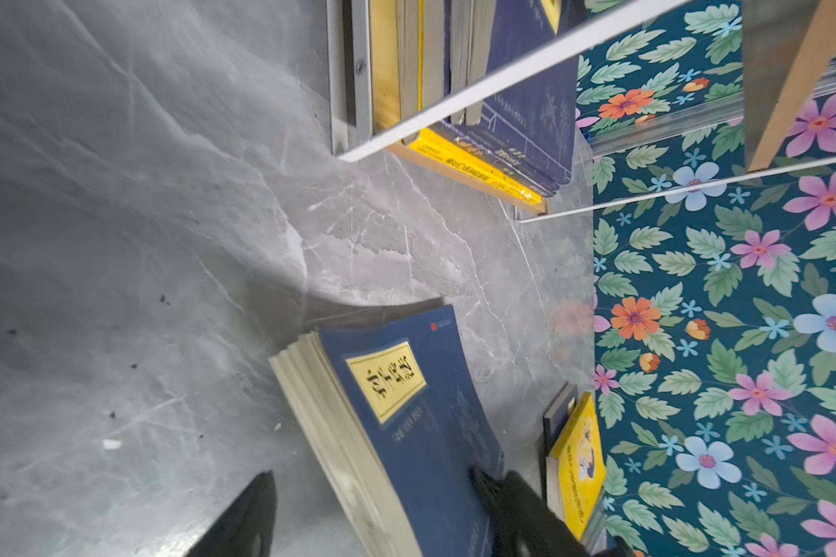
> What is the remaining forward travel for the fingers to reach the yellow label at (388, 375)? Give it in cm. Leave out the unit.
7.4
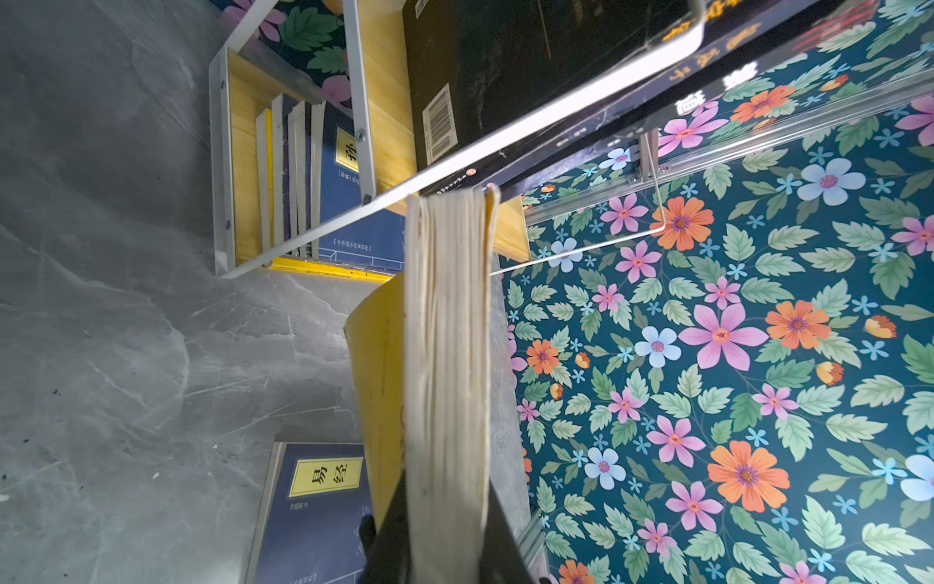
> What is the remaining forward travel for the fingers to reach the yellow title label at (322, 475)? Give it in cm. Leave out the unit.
16.8
